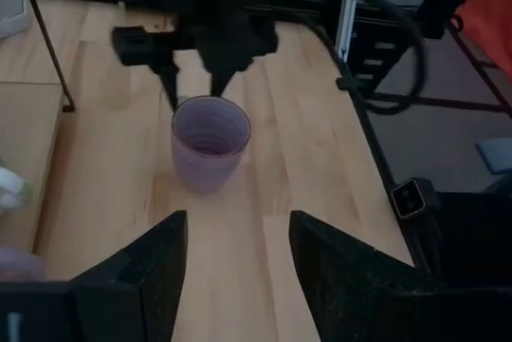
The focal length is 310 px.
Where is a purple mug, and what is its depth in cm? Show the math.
Pixel: (210, 122)
Edge pixels: (211, 97), (211, 192)
Size in the image = 192 − 97 = 95 px
Actual size ≈ 11.8 cm
Depth = focal length × actual size ÷ size in the image = 310 × 11.8 ÷ 95 = 38.5 cm
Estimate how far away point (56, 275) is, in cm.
32.7
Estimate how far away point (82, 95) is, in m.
0.462
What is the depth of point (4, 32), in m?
0.493
